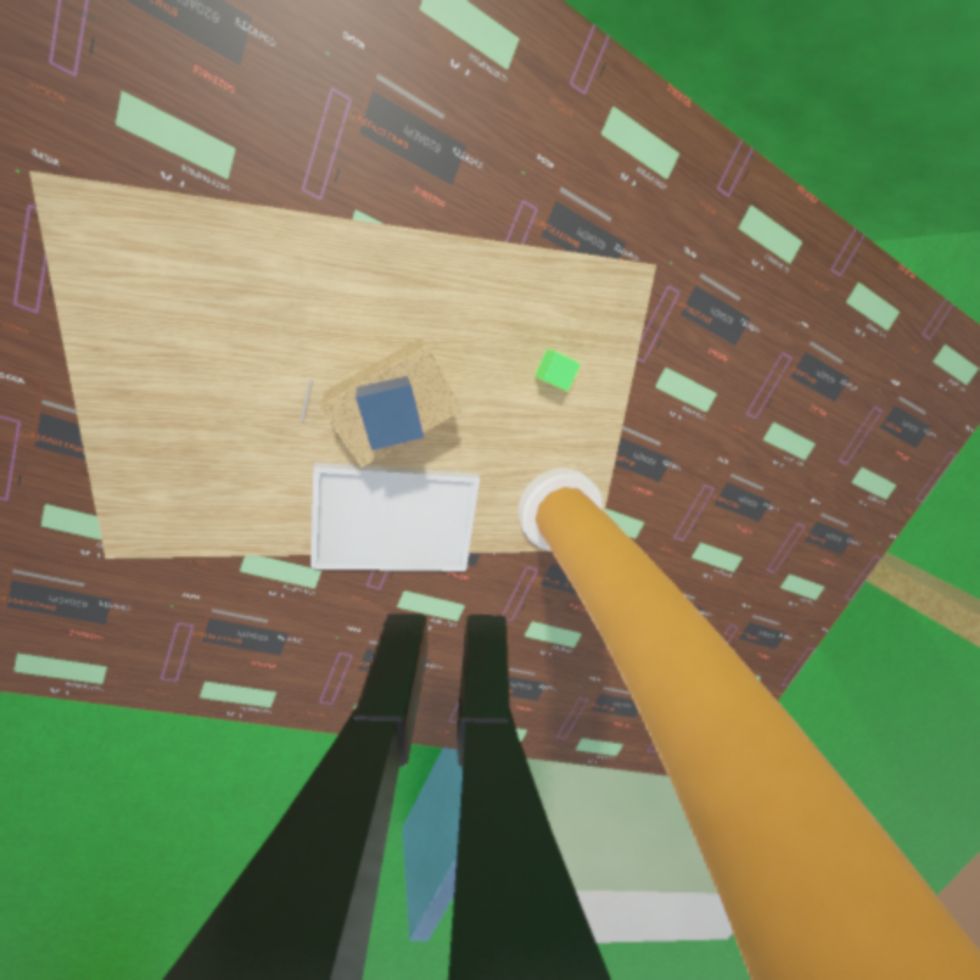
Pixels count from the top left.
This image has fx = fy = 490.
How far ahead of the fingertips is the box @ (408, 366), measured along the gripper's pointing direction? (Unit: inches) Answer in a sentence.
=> That'd be 12 in.
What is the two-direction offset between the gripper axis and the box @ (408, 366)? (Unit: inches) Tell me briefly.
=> 2 in left and 1 in up in the gripper frame.
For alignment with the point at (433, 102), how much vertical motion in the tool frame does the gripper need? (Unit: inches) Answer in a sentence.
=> Nudge it 8 in up.
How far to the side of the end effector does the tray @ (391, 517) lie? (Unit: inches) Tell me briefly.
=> Estimate: 4 in left.
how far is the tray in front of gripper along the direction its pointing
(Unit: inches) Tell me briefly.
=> Close to 14 in.
